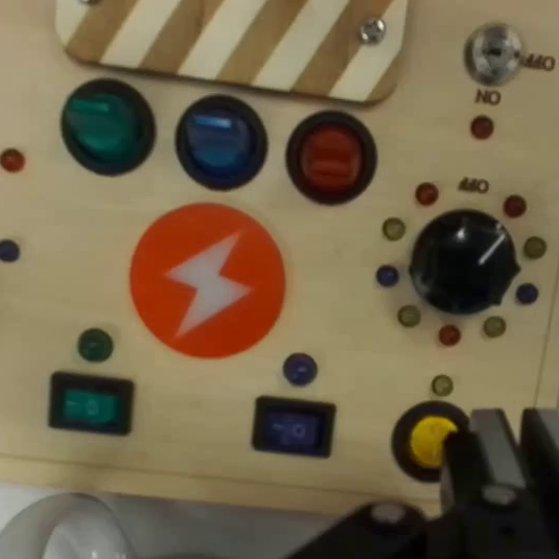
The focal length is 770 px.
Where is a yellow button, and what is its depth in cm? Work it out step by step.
Position in the image: (420, 442)
Edge pixels: (419, 465), (440, 417)
Size in pixels = √((440 − 419)² + (465 − 417)²) = 52 px
True size ≈ 1.4 cm
Depth = focal length × true size / size in pixels = 770 × 1.4 / 52 = 20.7 cm
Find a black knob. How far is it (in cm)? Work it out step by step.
Position in the image: (462, 268)
Edge pixels: (437, 307), (491, 216)
Size in pixels = √((491 − 437)² + (307 − 216)²) = 106 px
True size ≈ 2.6 cm
Depth = focal length × true size / size in pixels = 770 × 2.6 / 106 = 18.9 cm
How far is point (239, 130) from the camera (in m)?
0.18
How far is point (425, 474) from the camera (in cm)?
20.9
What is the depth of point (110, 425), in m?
0.20
